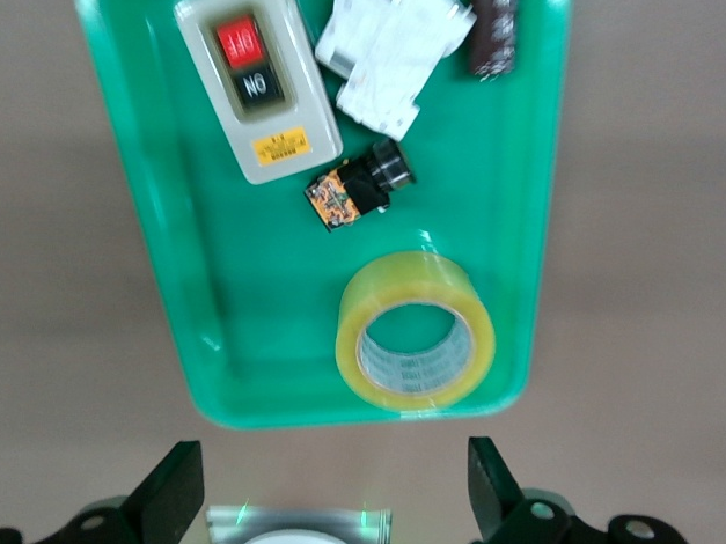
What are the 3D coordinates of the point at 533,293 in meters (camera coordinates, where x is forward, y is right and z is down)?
(0.319, 0.122, 0.015)

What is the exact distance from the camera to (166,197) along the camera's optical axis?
0.958 feet

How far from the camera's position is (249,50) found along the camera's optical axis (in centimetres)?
22.7

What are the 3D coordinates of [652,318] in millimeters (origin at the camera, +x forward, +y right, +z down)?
(360, 235, 38)

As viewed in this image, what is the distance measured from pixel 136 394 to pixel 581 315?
1.258ft

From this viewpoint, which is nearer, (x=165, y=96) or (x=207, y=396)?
(x=165, y=96)

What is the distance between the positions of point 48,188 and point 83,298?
3.43 inches

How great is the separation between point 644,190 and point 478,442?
26.1cm

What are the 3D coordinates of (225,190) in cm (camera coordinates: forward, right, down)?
(30.9, -9.4, -5.6)

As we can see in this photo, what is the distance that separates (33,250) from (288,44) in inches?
9.85

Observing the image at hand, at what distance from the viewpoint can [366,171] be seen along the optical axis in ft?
0.91

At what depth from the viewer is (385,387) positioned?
1.088 feet

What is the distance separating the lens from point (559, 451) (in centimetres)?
42.7

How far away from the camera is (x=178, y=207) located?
11.95 inches

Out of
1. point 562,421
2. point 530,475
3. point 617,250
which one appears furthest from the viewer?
point 530,475

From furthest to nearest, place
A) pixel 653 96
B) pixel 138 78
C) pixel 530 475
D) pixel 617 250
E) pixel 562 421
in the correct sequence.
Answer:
pixel 530 475
pixel 562 421
pixel 617 250
pixel 653 96
pixel 138 78

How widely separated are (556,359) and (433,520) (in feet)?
0.76

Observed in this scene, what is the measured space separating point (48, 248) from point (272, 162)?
20.1 centimetres

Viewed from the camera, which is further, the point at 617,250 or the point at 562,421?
the point at 562,421

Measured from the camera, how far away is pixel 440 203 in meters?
0.32

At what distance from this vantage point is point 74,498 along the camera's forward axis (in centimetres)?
45.2

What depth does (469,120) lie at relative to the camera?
290mm

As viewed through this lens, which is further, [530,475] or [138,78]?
[530,475]
